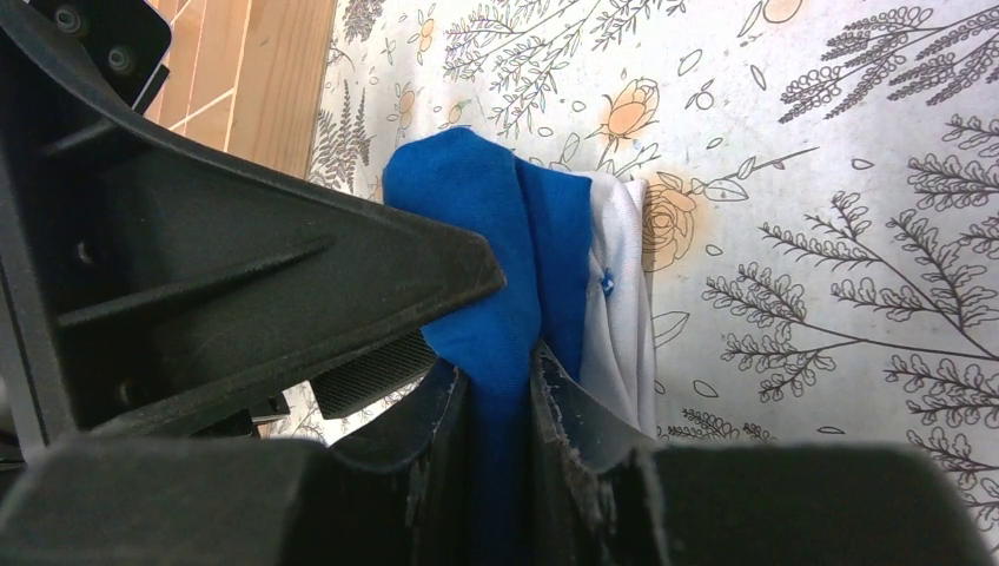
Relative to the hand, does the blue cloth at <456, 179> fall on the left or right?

left

